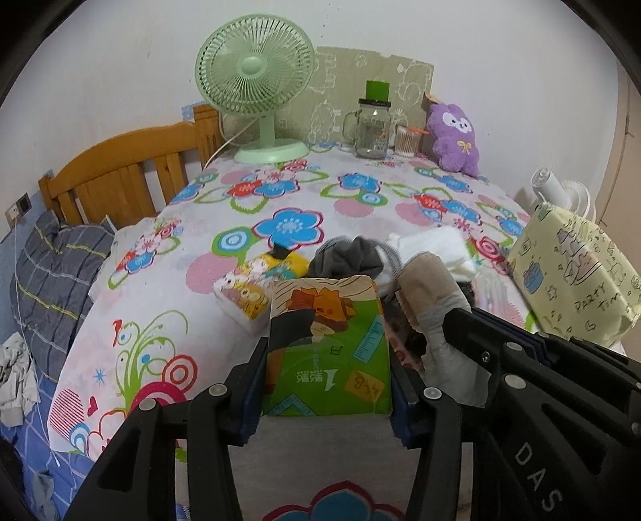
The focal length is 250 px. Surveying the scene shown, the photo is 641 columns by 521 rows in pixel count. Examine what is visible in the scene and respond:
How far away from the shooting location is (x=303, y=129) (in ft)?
1.885

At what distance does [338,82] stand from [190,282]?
0.599 meters

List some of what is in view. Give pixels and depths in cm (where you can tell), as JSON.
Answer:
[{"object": "yellow cartoon tissue pack", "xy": [257, 285], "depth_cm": 18.1}, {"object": "wooden headboard", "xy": [120, 176]}, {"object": "green fan", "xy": [261, 92], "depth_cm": 33.2}]

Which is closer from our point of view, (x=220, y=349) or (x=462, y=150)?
(x=220, y=349)

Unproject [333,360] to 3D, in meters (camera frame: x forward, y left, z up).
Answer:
(0.094, -0.004, -0.032)

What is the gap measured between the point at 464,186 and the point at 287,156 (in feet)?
1.259

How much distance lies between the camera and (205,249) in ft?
0.828

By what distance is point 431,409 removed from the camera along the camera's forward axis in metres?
0.067

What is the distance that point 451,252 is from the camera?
0.531 feet

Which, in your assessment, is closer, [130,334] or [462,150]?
[130,334]

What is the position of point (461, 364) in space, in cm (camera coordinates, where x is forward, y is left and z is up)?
(10.3, -6.8, -4.1)

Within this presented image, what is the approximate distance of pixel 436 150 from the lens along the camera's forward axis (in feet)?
1.668

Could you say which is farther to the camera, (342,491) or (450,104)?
(450,104)

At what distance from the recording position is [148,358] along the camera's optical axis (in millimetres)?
153

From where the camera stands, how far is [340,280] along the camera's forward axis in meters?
0.124

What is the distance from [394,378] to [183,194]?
433 mm

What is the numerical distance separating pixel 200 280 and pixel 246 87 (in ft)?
1.151

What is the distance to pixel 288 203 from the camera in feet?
1.077
